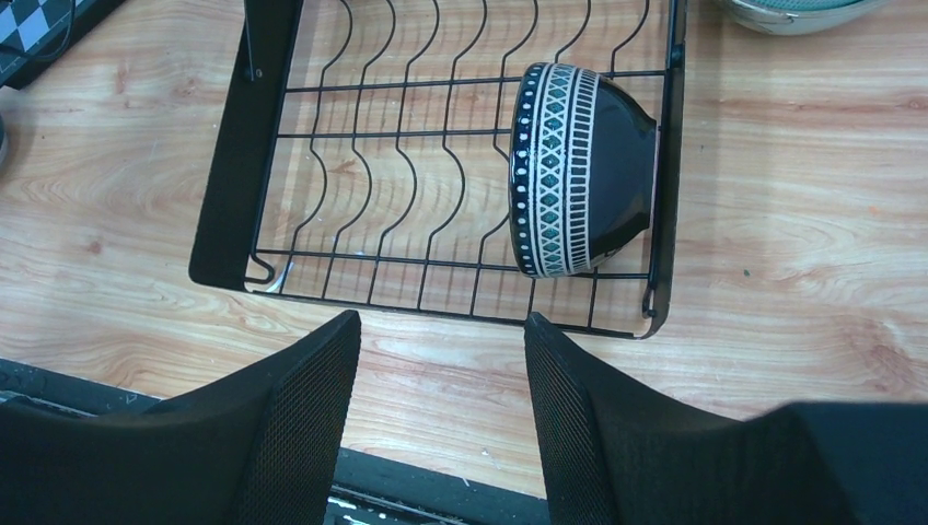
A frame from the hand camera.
Judging from the image, the dark bowl at (584, 131) is about 0.094 m long.
The distance separating the dark bowl at (584, 131) and the white bowl at (772, 24) is roughly 0.163 m.
Between the white bowl at (772, 24) and the dark bowl at (584, 131), the more distant from the lens is the white bowl.
The width across the dark bowl at (584, 131) works out to 0.067 m.
